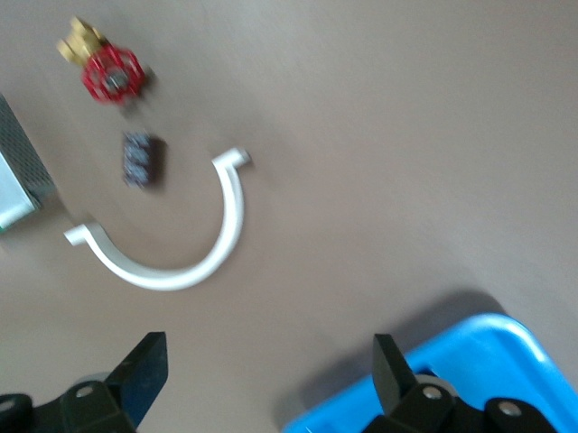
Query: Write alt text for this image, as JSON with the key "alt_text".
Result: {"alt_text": "Wrist camera view of a grey-brown surface with a white curved handle, a brass valve with a red handwheel, a small dark part, a grey metallic item at the left edge and a blue plastic item at the bottom right, with black gripper fingers along the bottom."}
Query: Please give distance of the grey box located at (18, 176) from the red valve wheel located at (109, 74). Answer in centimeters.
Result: 13.7 centimeters.
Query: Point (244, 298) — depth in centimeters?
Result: 35.4 centimeters.
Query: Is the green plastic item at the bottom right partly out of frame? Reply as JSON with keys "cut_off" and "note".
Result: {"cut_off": true, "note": "It runs out of frame, but it's blue, not green."}
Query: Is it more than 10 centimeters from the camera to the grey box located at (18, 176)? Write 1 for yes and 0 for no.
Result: 1
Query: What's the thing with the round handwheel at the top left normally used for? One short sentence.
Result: It's a valve, used to open, close or throttle the flow of fluid in a pipe.
